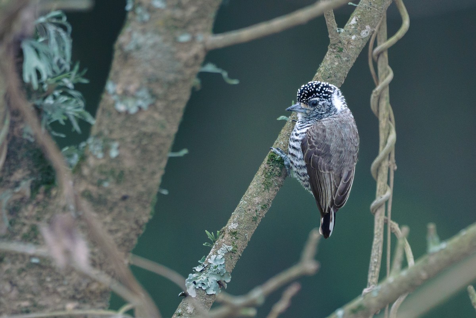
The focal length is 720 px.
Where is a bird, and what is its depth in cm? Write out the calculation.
Location: (322, 149)
Edge pixels: (318, 80), (328, 236)
Span in pixels = √((328 − 318)² + (236 − 80)²) = 156 px
Actual span ≈ 9.0 cm
Depth = focal length × actual span ÷ span in pixels = 720 × 9.0 ÷ 156 = 41.5 cm
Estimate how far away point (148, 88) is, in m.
0.240
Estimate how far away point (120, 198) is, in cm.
24.5
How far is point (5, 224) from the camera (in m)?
0.248
